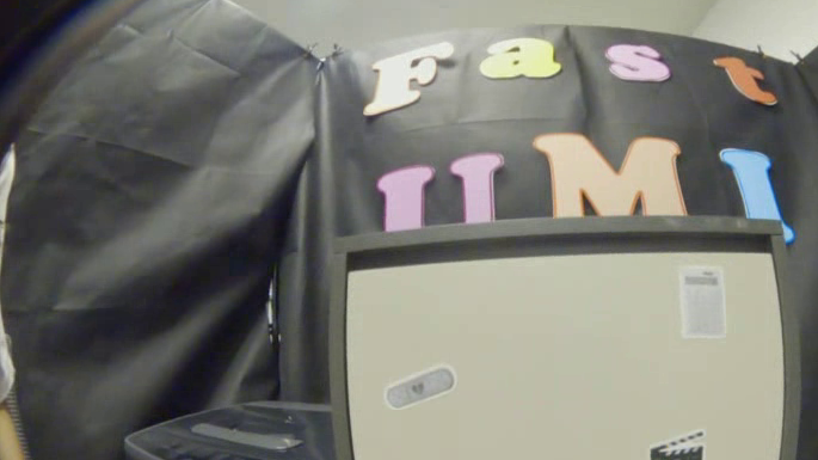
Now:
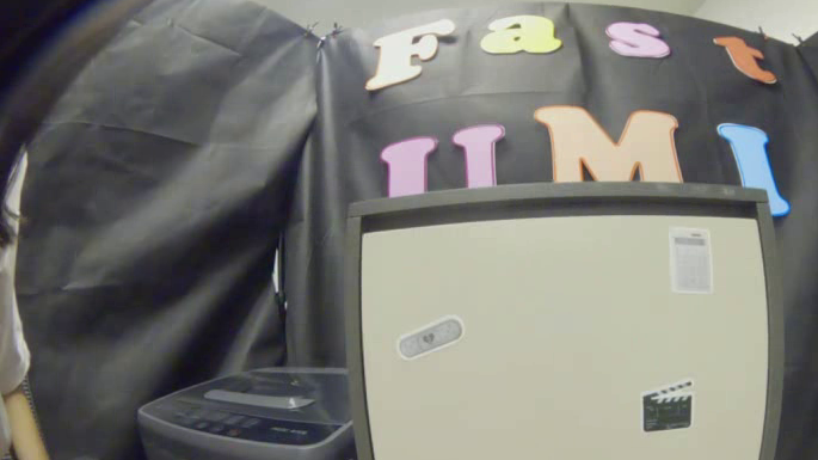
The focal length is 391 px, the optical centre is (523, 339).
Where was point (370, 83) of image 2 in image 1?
[368, 108]
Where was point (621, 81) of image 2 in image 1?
[622, 107]
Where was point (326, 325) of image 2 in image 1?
[320, 358]
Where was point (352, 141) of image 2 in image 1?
[349, 168]
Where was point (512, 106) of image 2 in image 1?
[511, 134]
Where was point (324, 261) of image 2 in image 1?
[318, 293]
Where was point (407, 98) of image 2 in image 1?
[405, 125]
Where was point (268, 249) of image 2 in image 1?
[262, 278]
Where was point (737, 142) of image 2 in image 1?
[740, 168]
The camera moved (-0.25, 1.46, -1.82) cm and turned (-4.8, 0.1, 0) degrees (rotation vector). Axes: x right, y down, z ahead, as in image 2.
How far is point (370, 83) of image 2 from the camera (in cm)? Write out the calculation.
Same point in image 1: (368, 108)
Lens distortion: too large to triangulate
Depth by eye ≈ 57.6 cm
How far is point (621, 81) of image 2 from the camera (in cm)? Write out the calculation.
Same point in image 1: (622, 107)
Lens distortion: too large to triangulate
Depth by eye ≈ 53.5 cm
